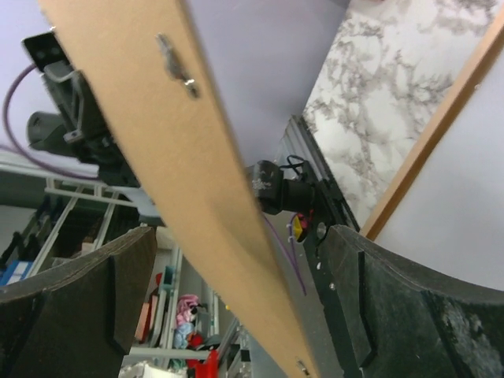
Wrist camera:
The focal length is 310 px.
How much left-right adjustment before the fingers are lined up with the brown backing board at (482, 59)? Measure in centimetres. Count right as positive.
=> 22.4
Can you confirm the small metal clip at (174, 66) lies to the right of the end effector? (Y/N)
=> N
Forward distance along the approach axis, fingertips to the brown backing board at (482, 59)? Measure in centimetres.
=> 19.9
